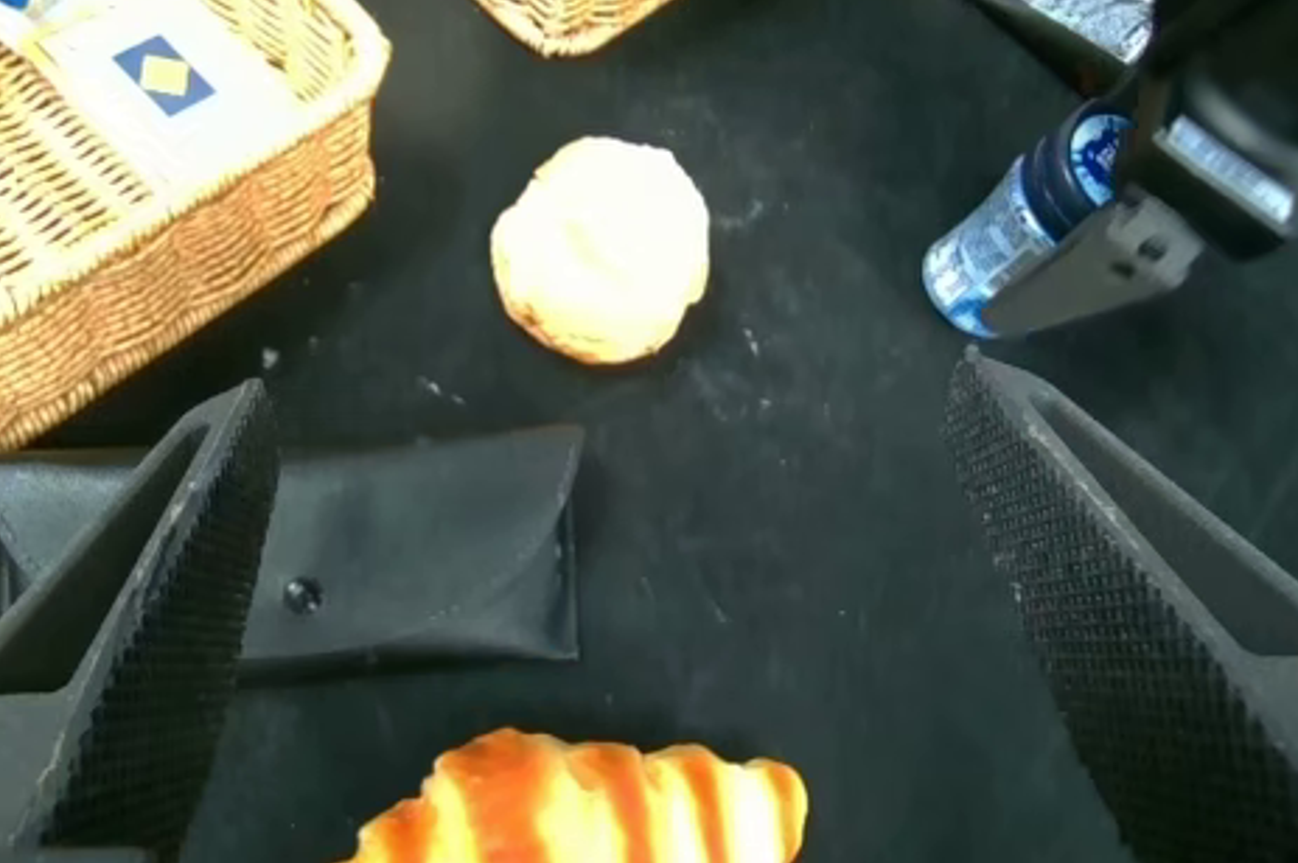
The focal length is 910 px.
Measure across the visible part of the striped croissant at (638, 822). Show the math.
True span ≈ 12.3 cm
Edge pixels: (366, 828), (804, 819)
Apparent span = √((804 - 366)² + (828 - 819)²) = 438 px
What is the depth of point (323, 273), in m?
0.33
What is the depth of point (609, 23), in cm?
39.0
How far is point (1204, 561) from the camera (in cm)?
8.6
